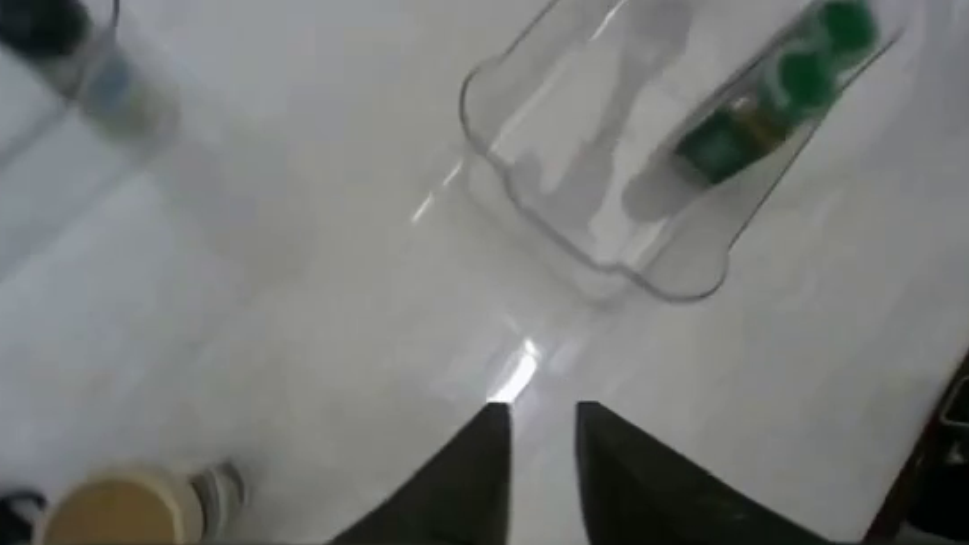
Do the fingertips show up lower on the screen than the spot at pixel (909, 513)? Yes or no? No.
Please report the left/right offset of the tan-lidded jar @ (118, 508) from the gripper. Left by 16.8cm.
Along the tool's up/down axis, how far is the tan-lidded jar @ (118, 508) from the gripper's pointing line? Down by 10.0cm.
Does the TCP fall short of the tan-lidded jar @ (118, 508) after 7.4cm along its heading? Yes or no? Yes.
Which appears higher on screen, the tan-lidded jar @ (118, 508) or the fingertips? The fingertips.
